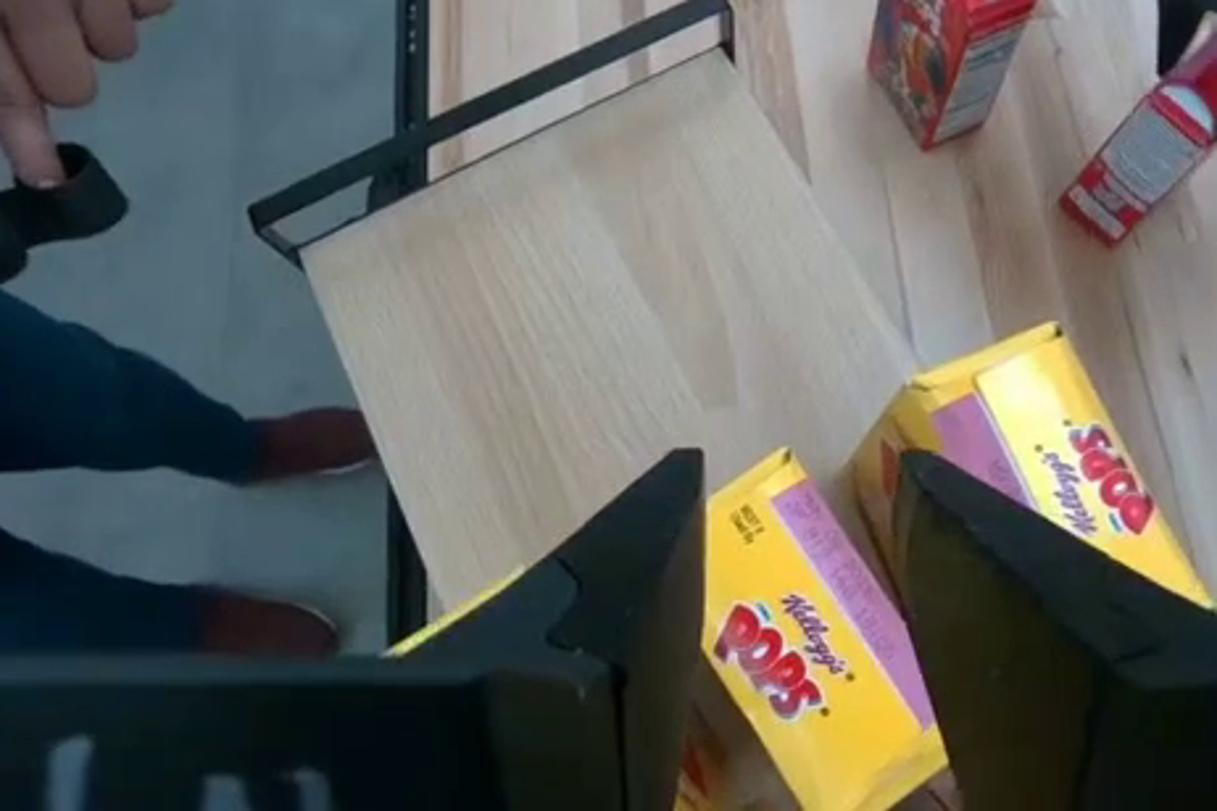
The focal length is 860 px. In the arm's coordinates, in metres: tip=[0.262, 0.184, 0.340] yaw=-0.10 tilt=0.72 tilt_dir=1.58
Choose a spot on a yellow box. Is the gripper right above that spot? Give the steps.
Yellow box: pixel (791, 641)
Spot straight below the gripper: (808, 554)
Error right in the image ≈ -0.003 m
Error up in the image ≈ -0.017 m
Image right, in the arm's axes = (cos(yaw), sin(yaw)) = (cos(-0.10), sin(-0.10)) = (0.995, -0.100)
Image up, in the arm's axes = (-sin(yaw), cos(yaw)) = (0.100, 0.995)
Move = error right * image right + error up * image up = -0.003 * (0.995, -0.100) + (-0.017) * (0.100, 0.995) = (-0.005, -0.017) m
Goal = tip + move = (0.262, 0.184) + (-0.005, -0.017) = (0.257, 0.167) m
Length of the move = sqrt((-0.005)^2 + (-0.017)^2) = 0.018 m
Lined up (within 0.02 m)? 0.018 < 0.02, so yes
